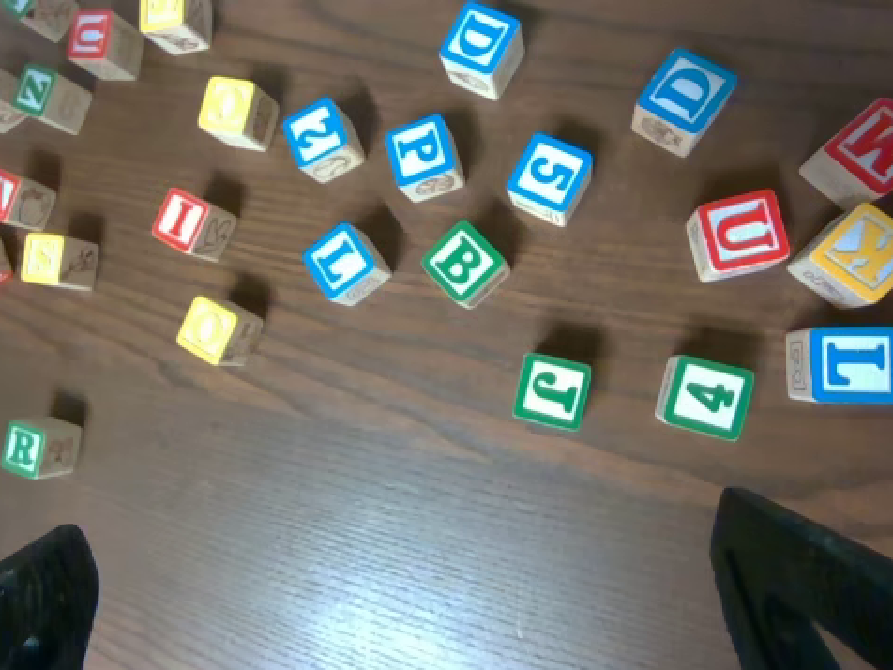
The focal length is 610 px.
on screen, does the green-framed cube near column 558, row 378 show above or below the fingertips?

above

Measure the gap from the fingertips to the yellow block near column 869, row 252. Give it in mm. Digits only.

252

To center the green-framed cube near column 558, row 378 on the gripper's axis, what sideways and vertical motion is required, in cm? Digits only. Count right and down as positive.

[+7.8, +6.0]

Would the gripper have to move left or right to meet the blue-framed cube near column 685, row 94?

right

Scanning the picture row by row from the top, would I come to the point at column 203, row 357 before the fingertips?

yes

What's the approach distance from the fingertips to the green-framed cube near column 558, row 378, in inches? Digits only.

6.7

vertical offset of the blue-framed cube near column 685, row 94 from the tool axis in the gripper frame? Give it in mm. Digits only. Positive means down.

-57

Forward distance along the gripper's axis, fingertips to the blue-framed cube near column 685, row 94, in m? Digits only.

0.212

